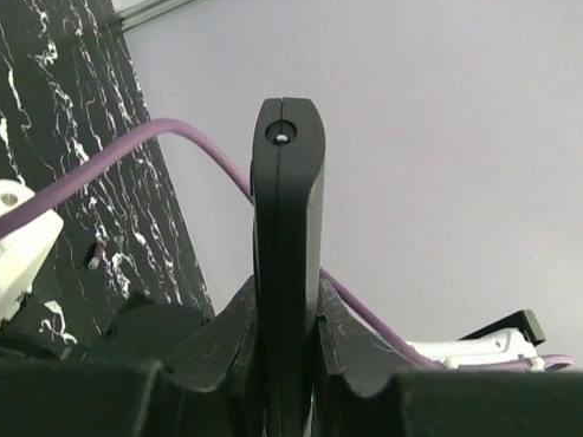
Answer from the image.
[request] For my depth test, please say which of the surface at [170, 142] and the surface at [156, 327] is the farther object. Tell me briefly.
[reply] Probably the surface at [170, 142].
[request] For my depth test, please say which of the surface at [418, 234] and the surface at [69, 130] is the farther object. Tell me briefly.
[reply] Probably the surface at [418, 234].
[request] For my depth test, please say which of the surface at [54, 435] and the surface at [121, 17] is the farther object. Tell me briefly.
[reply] Probably the surface at [121, 17].
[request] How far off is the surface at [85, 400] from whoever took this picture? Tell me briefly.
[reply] Around 3.2 centimetres.
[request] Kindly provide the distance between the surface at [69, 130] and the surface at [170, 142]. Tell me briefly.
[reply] 32.8 centimetres or so.
